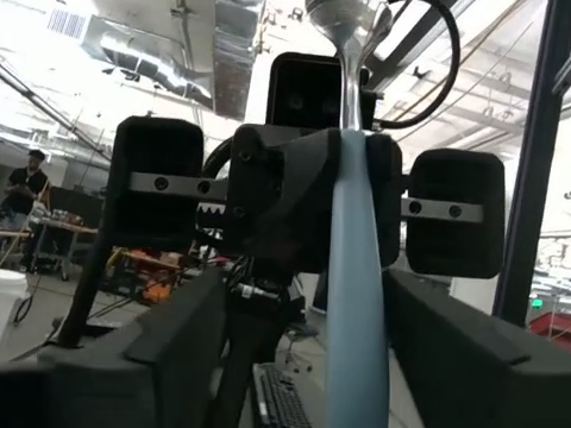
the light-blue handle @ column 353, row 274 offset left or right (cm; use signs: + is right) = 1.1
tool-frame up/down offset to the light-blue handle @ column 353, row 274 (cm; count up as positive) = 1.0
